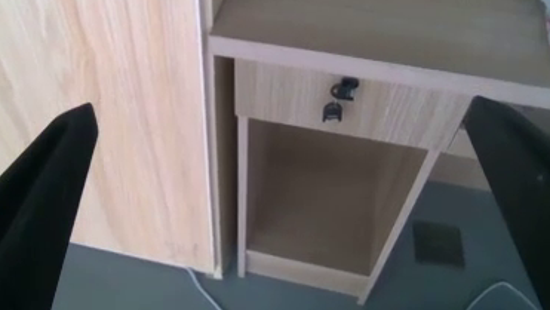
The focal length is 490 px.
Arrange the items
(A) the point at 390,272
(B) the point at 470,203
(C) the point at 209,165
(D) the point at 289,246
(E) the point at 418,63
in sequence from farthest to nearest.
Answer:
(B) the point at 470,203, (A) the point at 390,272, (D) the point at 289,246, (C) the point at 209,165, (E) the point at 418,63

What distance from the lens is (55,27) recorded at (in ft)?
1.80

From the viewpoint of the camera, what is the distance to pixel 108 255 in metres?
1.02

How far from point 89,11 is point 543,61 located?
1.643ft

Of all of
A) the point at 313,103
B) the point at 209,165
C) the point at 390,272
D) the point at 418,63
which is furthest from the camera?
the point at 390,272

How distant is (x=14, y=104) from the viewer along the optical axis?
0.67 metres

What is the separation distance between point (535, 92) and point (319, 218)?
0.55 metres

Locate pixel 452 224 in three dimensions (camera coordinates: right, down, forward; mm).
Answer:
(393, 156, 1129)

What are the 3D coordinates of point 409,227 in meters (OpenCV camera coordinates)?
(0.296, 0.162, 1.116)

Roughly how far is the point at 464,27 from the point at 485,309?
67.7cm

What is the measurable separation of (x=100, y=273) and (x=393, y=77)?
29.62 inches

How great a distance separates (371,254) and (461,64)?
506 millimetres

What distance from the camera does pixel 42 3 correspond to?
526 mm

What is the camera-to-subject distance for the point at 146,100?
24.38 inches

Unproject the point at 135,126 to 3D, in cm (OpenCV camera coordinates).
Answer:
(-19.6, -3.9, 66.3)

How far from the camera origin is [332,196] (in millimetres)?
1031

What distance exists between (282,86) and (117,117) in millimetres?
238

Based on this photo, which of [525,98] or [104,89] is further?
[104,89]

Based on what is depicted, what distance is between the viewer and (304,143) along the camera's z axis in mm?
1104

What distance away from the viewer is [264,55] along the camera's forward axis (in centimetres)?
53.7

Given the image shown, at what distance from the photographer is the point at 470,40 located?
1.837 feet

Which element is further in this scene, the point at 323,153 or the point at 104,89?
the point at 323,153
